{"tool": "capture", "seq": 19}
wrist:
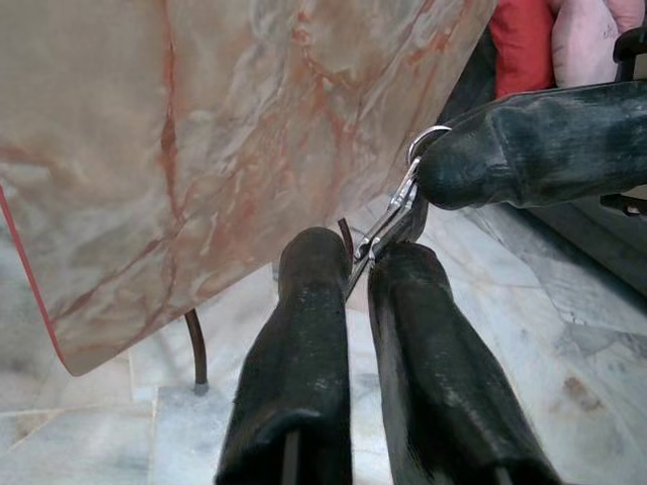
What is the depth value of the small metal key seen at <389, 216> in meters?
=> 0.112 metres.
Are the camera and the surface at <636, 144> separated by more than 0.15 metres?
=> No.
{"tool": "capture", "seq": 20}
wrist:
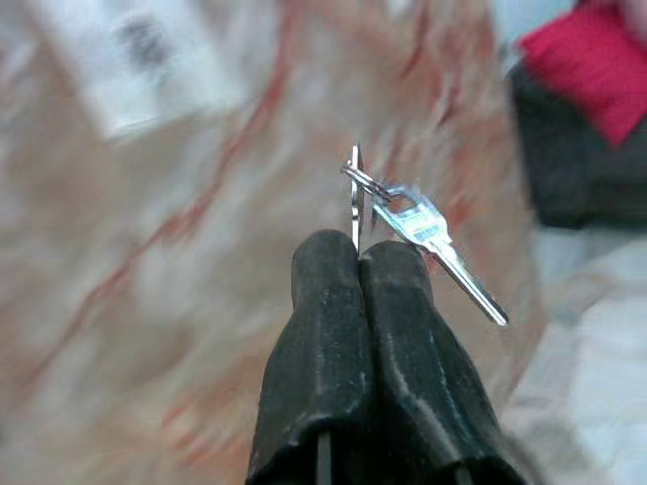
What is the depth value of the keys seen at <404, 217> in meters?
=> 0.127 metres.
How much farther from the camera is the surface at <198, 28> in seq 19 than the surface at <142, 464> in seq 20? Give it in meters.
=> 0.060 metres.
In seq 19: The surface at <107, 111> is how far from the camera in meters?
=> 0.331 metres.
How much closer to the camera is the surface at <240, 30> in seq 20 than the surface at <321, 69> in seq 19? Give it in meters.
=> 0.237 metres.
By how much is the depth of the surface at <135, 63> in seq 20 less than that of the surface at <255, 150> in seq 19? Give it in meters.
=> 0.281 metres.
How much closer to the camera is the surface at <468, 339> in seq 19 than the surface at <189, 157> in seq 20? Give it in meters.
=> 0.201 metres.
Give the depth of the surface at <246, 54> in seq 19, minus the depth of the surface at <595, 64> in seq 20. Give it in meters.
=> -0.556 metres.
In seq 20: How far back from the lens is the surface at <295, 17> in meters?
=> 0.303 metres.
